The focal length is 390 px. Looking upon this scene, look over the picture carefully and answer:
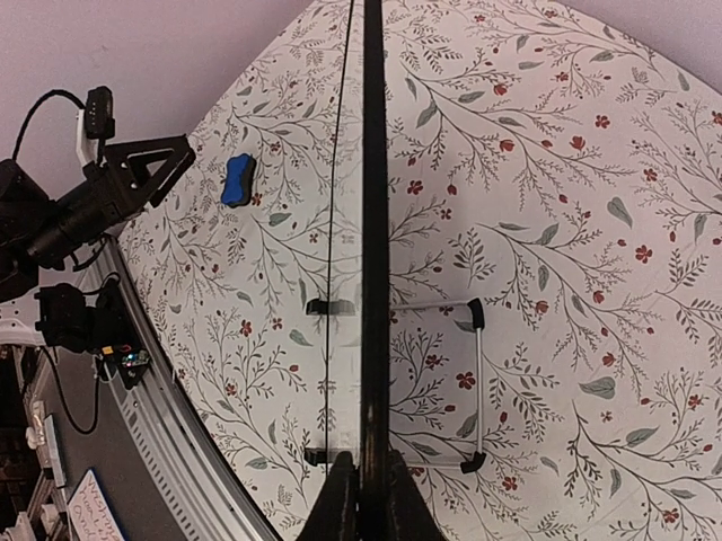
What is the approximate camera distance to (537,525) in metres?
0.264

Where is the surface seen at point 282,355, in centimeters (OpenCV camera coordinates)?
(-8.8, 9.5, 40.6)

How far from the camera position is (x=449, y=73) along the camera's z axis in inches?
15.96

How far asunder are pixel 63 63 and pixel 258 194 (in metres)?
0.384

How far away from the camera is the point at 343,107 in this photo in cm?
44.9

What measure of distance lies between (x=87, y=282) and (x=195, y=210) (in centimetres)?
33.2

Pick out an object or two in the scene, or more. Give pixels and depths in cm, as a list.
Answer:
- card (95, 503): 49.0 cm

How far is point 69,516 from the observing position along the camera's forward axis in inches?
20.54

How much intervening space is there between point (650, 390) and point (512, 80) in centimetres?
34.4

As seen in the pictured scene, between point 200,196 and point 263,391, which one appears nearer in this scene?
point 263,391

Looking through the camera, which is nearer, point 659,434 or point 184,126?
point 659,434

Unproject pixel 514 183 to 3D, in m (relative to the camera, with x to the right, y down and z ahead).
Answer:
(0.147, -0.083, 0.347)

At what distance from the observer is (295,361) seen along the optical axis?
1.306 feet

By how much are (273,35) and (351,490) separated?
0.727 m

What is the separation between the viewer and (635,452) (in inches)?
9.72

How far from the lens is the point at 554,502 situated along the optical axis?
0.265 meters

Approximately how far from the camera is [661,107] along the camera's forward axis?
0.970 ft

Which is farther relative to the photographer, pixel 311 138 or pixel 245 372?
pixel 311 138
